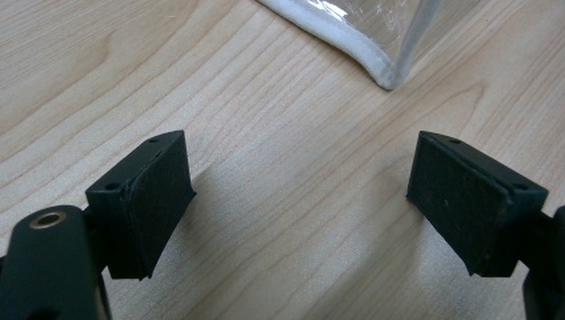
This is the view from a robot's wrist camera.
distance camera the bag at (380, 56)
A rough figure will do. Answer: Depth: 0.12 meters.
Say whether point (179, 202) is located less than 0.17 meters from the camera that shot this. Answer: Yes
